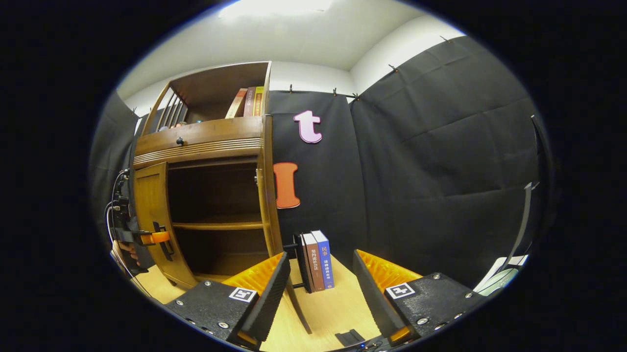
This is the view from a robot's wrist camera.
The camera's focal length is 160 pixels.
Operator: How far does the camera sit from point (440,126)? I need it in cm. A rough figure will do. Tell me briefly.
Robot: The distance between the lens and point (440,126) is 52 cm.
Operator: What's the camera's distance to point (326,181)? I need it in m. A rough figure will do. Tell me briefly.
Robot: Point (326,181) has a depth from the camera of 1.07 m.
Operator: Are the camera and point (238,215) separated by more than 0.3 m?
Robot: yes
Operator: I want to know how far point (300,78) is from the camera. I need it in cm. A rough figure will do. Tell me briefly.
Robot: Point (300,78) is at a depth of 176 cm.
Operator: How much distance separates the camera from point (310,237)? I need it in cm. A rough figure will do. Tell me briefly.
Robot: Point (310,237) lies at roughly 59 cm from the camera.
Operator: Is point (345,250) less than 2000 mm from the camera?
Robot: yes
